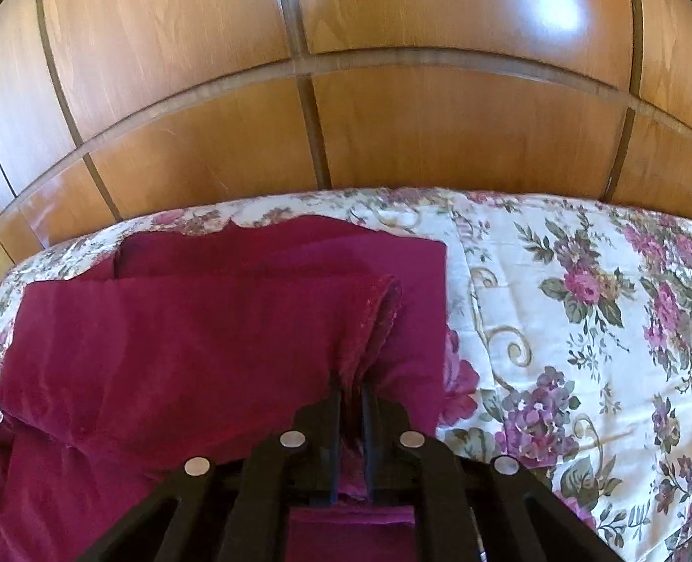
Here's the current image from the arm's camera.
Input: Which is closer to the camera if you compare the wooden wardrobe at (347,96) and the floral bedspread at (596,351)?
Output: The floral bedspread.
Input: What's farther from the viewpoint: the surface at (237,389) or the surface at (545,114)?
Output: The surface at (545,114).
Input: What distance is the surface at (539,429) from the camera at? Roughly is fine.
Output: 0.12 m.
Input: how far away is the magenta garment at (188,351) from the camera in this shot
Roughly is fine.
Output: 0.14 m.
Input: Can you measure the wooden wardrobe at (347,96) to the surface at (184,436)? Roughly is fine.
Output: 0.32 m.
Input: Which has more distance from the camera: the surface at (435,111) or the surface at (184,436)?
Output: The surface at (435,111).
